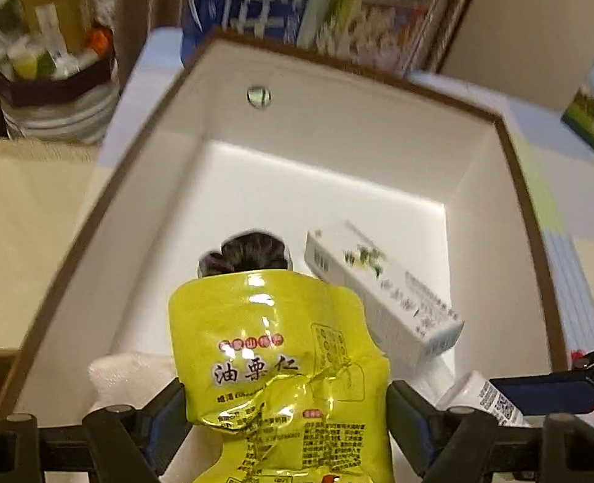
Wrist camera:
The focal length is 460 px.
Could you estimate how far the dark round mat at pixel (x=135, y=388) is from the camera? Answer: I can't tell, because I don't see any dark round mat.
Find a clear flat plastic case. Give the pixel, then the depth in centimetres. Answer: I can't tell, because I don't see any clear flat plastic case.
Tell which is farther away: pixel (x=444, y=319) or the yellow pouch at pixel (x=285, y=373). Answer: Pixel (x=444, y=319)
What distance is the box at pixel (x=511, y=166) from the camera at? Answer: Approx. 30.6 cm
